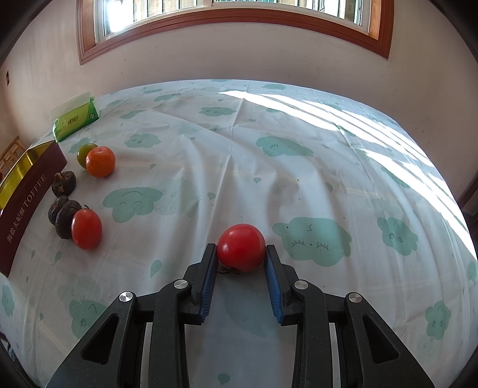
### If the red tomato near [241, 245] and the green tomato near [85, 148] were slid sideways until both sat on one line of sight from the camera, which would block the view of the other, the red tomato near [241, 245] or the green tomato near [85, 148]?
the red tomato

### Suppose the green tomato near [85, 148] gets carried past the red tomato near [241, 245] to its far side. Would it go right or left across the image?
right

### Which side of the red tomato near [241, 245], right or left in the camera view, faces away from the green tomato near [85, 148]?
right

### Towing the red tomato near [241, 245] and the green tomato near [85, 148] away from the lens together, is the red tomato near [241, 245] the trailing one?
yes

